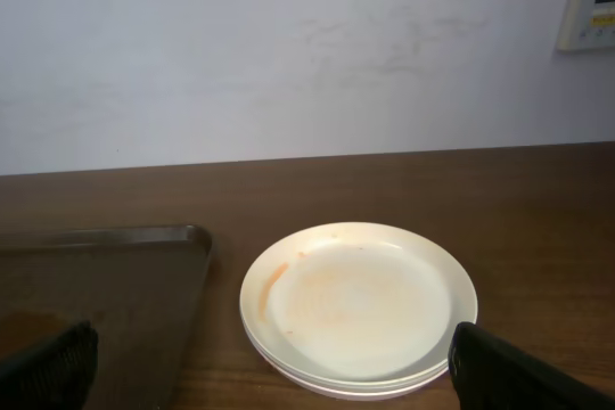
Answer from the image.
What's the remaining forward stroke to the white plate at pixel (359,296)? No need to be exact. 19 cm.
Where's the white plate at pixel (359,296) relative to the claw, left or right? Right.
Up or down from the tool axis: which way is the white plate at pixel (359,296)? Down.
